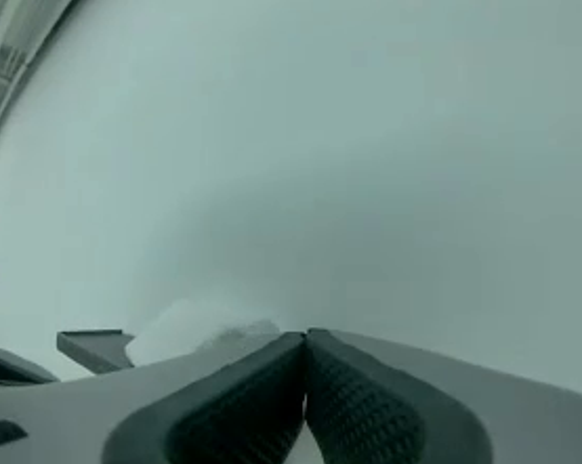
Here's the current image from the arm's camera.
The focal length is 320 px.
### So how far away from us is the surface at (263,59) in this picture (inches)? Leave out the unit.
13.3

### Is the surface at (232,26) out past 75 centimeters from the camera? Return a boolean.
False

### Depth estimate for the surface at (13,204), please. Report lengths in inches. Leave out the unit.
45.0

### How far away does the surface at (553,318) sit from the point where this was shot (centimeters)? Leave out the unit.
16.3

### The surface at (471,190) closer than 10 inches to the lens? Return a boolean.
True

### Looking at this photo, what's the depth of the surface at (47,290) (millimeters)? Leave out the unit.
671

